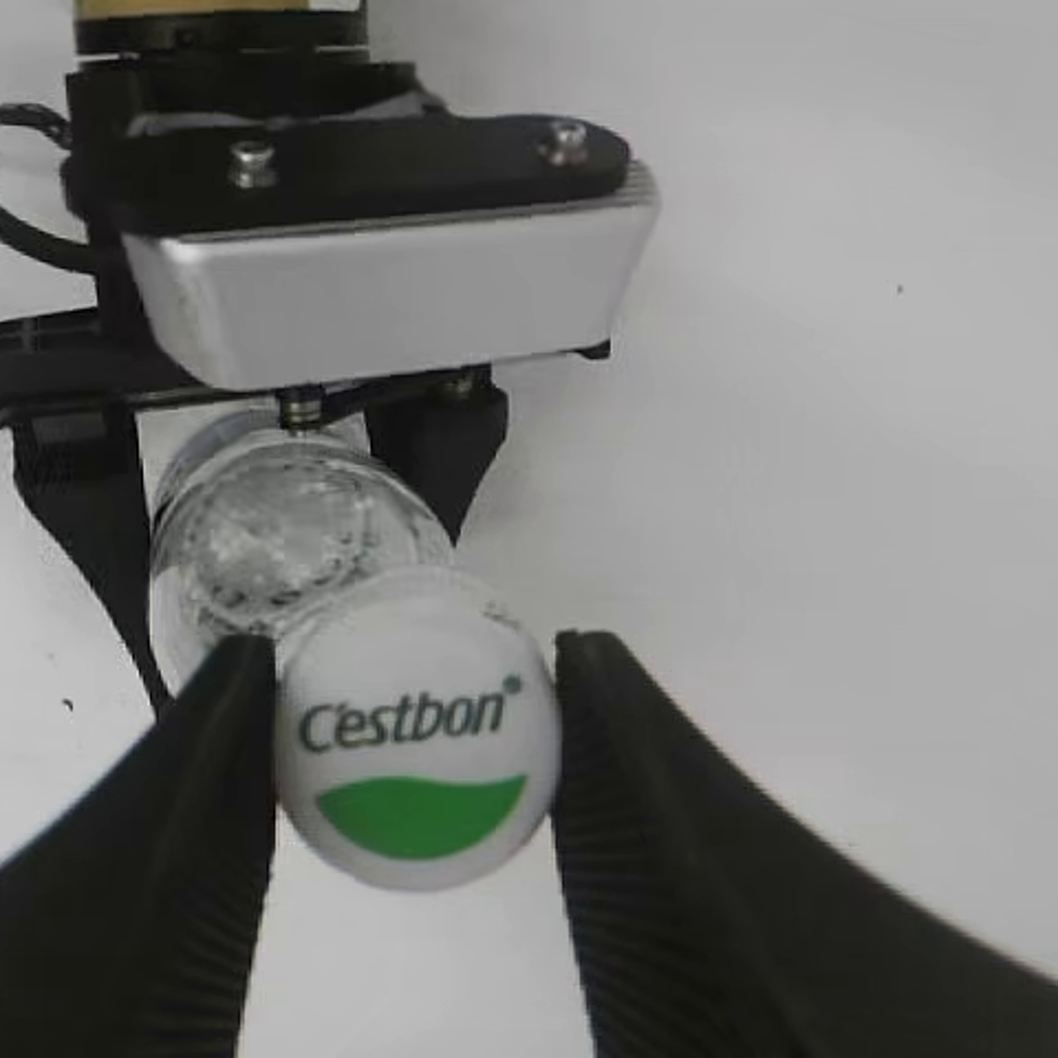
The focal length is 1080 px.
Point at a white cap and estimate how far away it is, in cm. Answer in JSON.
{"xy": [417, 739], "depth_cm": 10.8}
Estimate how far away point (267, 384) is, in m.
0.146
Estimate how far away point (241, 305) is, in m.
0.138
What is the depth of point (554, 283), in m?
0.151
